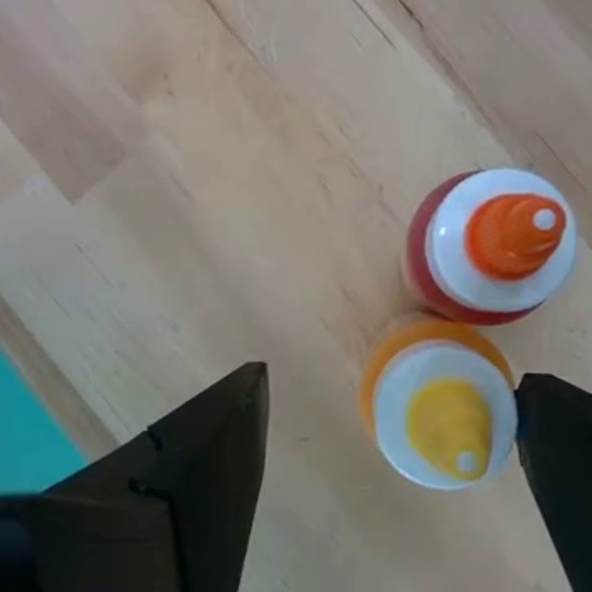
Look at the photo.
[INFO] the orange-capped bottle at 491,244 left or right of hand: Right.
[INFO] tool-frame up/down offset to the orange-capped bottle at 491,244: 0.031 m up.
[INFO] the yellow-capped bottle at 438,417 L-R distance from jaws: 0.005 m to the right.
